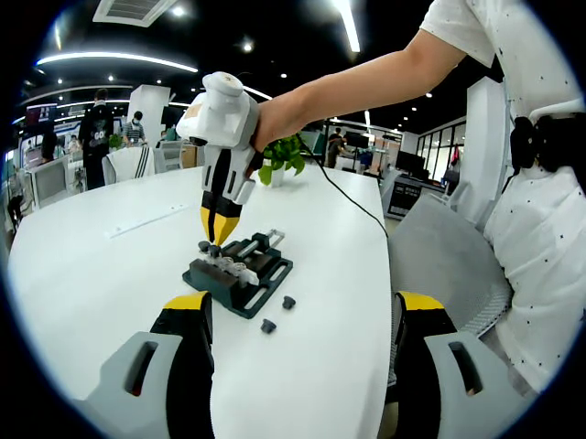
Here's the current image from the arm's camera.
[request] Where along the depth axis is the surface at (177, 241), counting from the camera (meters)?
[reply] Its depth is about 0.354 meters.
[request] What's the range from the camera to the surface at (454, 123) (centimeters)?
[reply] 349.1 centimeters, roughly.
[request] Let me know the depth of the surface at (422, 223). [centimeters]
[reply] Roughly 39.9 centimeters.
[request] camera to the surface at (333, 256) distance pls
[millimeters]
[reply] Approximately 403 millimeters.
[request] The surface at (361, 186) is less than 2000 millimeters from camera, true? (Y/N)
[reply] Y
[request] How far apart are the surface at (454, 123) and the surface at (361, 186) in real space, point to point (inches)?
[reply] The distance is about 189.9 inches.
